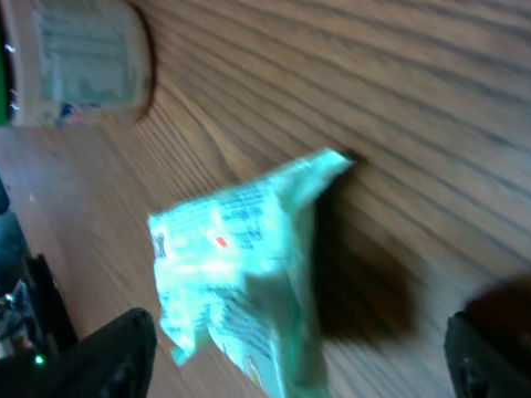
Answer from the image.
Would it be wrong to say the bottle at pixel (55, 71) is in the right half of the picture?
yes

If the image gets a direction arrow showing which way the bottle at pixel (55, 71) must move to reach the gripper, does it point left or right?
right

